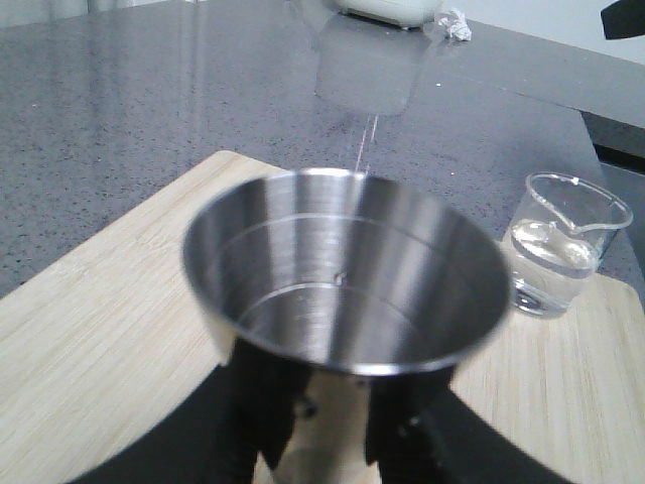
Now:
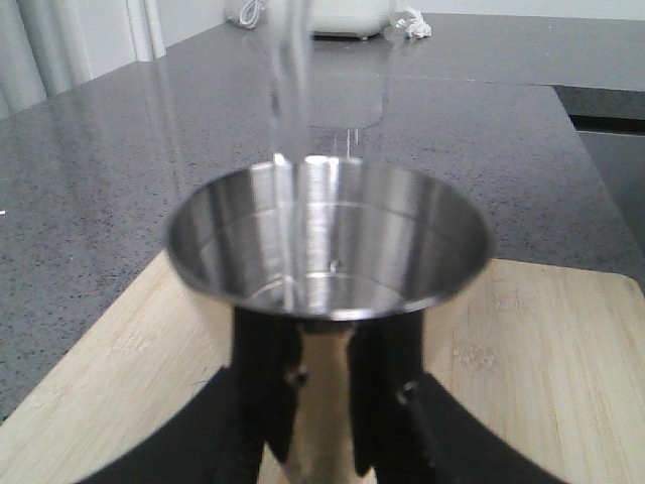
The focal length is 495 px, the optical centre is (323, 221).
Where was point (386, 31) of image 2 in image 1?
[426, 27]
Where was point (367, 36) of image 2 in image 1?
[408, 27]
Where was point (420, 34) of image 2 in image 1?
[460, 37]
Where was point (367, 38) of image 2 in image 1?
[408, 29]
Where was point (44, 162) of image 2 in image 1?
[80, 70]
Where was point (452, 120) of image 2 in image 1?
[479, 120]
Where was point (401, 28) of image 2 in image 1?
[443, 27]
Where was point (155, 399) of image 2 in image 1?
[174, 292]
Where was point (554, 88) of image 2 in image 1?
[581, 113]
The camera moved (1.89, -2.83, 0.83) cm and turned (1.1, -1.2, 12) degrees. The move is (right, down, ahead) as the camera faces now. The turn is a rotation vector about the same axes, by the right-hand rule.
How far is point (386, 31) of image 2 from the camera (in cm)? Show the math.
Same point in image 1: (426, 27)
Lens distortion: small
With the camera's turn undone = (426, 27) rotated by (-1.1, 1.2, -12) degrees = (394, 19)
Shift in y = 19 - 31 = -12 px
Pixels from centre = 19 - 221 = -202 px
Depth = (focal length × move down - pixels from centre × move ahead) / shift = (495 × (-2.83) - (-202) × 0.83) / (-12) = (-1400.85 - (-167.66)) / (-12) = -1233.19 / (-12) = 102.8 cm
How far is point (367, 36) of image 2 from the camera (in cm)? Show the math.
Same point in image 1: (408, 27)
Lens distortion: small
With the camera's turn undone = (408, 27) rotated by (-1.1, 1.2, -12) degrees = (377, 23)
Shift in y = 23 - 36 = -13 px
Pixels from centre = 23 - 221 = -198 px
Depth = (focal length × move down - pixels from centre × move ahead) / shift = (495 × (-2.83) - (-198) × 0.83) / (-13) = (-1400.85 - (-164.34)) / (-13) = -1236.51 / (-13) = 95.1 cm
